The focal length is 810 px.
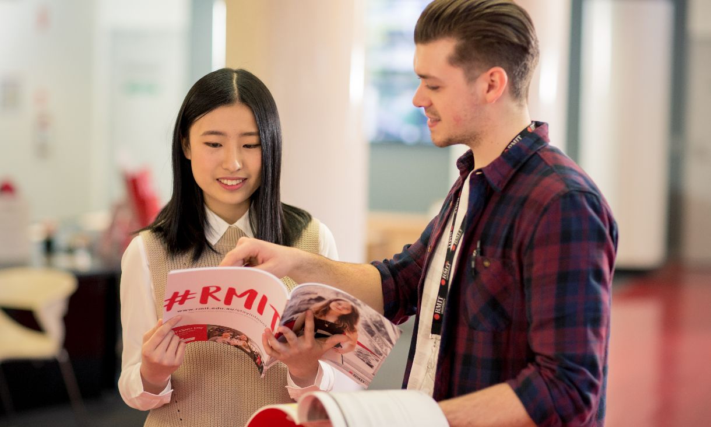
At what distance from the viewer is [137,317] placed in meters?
1.59

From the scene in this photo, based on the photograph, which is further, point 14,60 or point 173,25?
point 173,25

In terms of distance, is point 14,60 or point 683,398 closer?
point 683,398

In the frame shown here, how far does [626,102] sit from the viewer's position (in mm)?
8875

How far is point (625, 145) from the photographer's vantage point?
29.4ft

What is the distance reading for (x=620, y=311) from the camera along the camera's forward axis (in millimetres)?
7223

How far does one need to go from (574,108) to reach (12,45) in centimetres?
632

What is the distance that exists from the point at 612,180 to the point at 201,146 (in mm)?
8101

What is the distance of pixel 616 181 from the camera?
9.02m

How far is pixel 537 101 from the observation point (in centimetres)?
386

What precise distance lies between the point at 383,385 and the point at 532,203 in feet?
12.2

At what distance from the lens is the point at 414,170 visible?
33.0ft

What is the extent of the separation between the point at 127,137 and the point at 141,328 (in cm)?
722

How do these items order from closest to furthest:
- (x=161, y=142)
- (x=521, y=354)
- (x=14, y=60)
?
(x=521, y=354)
(x=14, y=60)
(x=161, y=142)

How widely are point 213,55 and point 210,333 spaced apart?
25.5 ft

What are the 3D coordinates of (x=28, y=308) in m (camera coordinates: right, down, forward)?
(-1.77, 0.51, 4.35)

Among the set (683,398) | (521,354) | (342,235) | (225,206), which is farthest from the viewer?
(683,398)

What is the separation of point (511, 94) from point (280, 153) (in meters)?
0.52

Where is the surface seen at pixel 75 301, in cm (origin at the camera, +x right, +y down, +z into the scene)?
(-165, 52, 475)

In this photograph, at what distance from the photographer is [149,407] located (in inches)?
62.0

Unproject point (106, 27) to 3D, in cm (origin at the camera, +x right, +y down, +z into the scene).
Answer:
(-256, -191, 830)

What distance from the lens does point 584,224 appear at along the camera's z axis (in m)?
1.21

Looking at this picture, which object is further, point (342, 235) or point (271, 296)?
point (342, 235)
